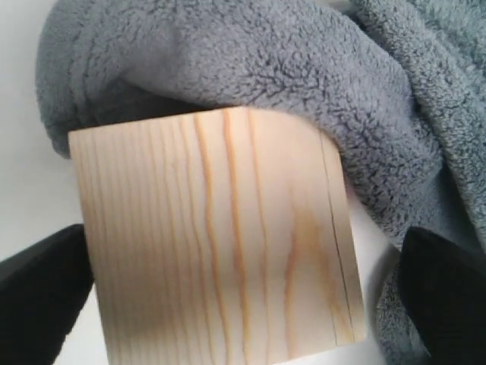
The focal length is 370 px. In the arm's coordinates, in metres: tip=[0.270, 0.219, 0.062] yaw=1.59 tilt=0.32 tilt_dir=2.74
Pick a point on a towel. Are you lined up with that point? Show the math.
Towel: at (393, 89)
Going straight down, the gripper lands at: (247, 272)
Gap right in the image ≈ 0.047 m
Gap up in the image ≈ 0.060 m
Image right, in the arm's axes = (cos(yaw), sin(yaw)) = (cos(1.59), sin(1.59)) = (-0.019, 1.000)
Image up, in the arm's axes = (-sin(yaw), cos(yaw)) = (-1.000, -0.019)
Move = gap right · image right + gap up · image up = 0.047 · (-0.019, 1.000) + 0.060 · (-1.000, -0.019) = (-0.061, 0.046) m
Target = tip + move = (0.270, 0.219) + (-0.061, 0.046) = (0.209, 0.265) m
Length of the move = √((-0.061)² + 0.046²) = 0.076 m
Lined up (within 0.02 m)? 0.076 ≥ 0.02, so no
